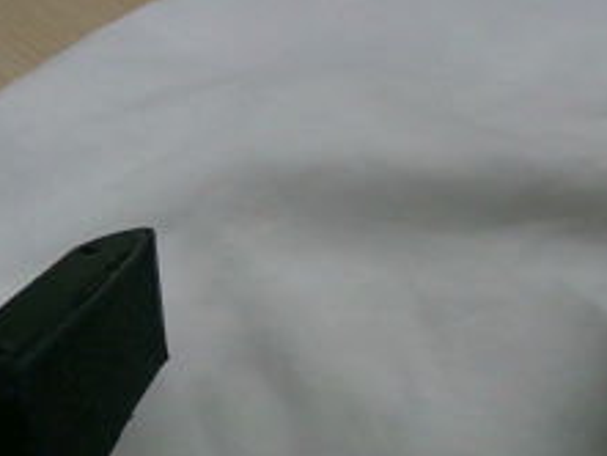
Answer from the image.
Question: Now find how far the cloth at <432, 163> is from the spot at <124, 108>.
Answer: About 8.1 centimeters.

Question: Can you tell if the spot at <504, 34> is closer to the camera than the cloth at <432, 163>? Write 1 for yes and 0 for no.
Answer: 0

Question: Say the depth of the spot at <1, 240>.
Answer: About 14.5 centimeters.

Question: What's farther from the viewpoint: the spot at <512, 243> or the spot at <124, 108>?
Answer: The spot at <124, 108>.

